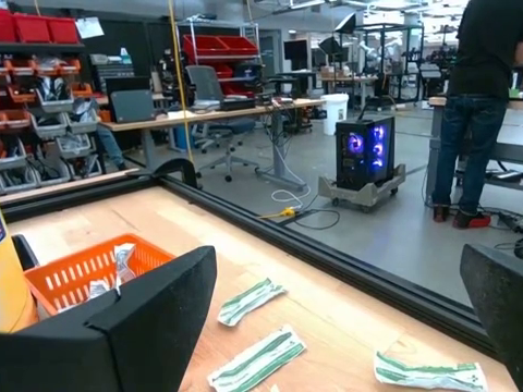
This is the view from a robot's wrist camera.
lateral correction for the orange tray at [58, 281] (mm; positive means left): +264
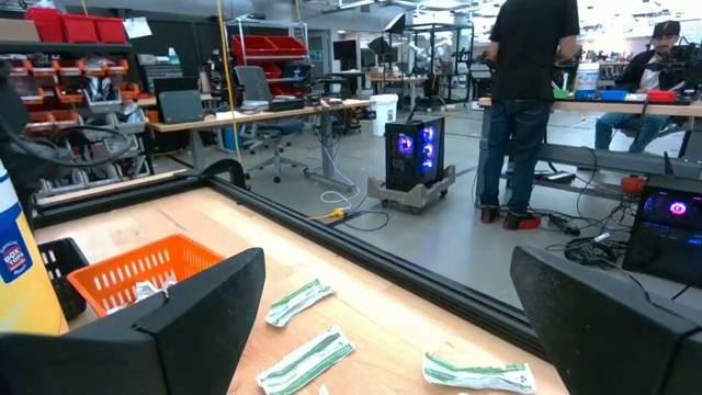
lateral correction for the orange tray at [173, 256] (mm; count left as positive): +215
